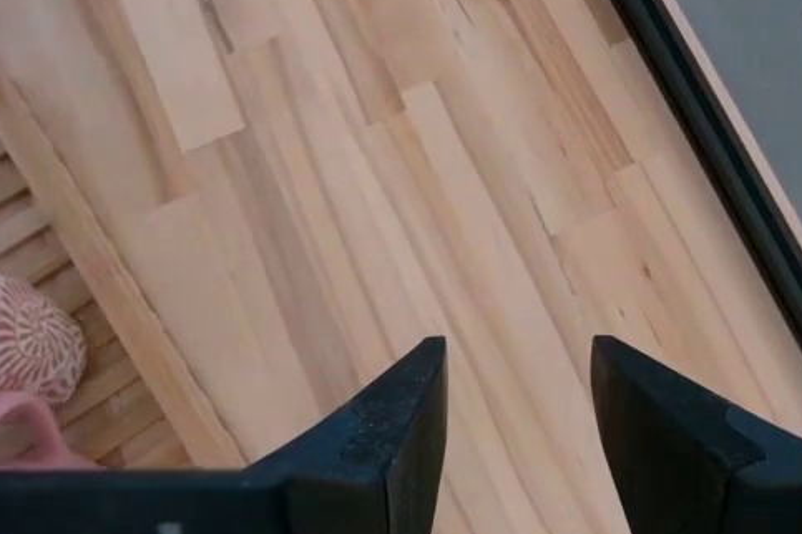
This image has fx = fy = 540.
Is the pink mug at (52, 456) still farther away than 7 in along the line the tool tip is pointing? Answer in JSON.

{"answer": false}

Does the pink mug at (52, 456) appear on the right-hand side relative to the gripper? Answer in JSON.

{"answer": false}

